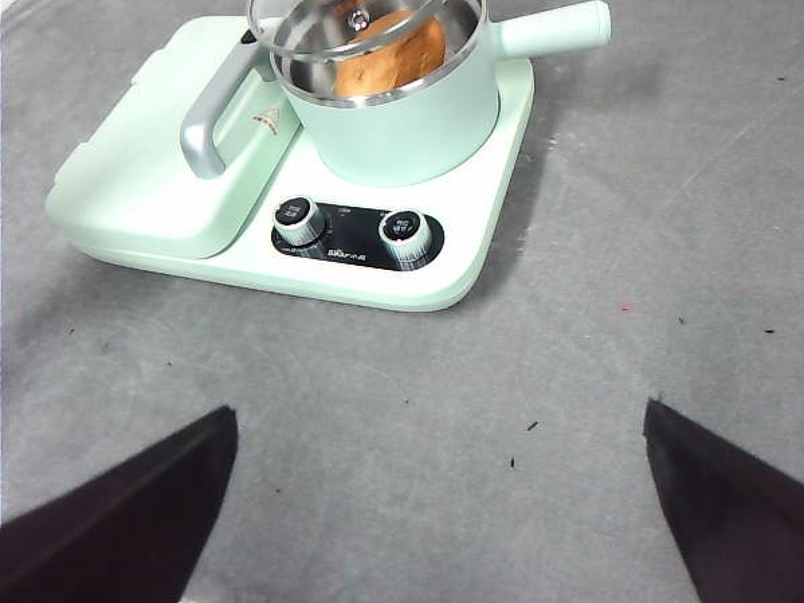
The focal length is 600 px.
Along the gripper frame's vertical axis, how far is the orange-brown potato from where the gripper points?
Up by 7 cm
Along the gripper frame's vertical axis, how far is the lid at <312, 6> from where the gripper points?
Up by 10 cm
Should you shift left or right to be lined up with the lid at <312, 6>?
Left
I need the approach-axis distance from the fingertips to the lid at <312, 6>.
Approximately 38 cm
